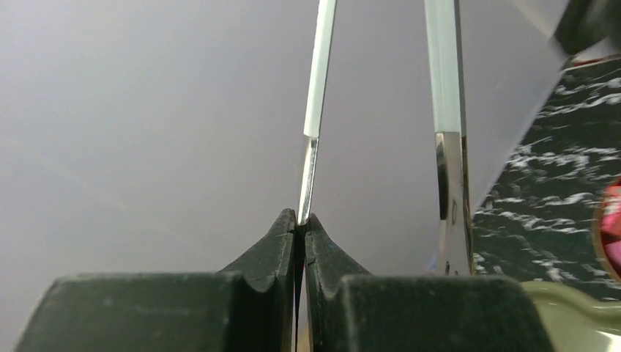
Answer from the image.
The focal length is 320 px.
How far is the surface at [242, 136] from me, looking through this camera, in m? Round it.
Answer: 0.62 metres.
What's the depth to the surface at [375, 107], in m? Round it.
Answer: 0.67 metres.
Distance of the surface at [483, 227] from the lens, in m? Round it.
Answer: 0.67 metres.
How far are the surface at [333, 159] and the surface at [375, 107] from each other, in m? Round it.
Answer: 0.14 metres.
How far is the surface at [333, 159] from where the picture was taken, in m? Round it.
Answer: 0.66 metres.
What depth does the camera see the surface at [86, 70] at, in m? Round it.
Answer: 0.55 metres.
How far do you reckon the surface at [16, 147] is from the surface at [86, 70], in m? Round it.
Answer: 0.18 metres.
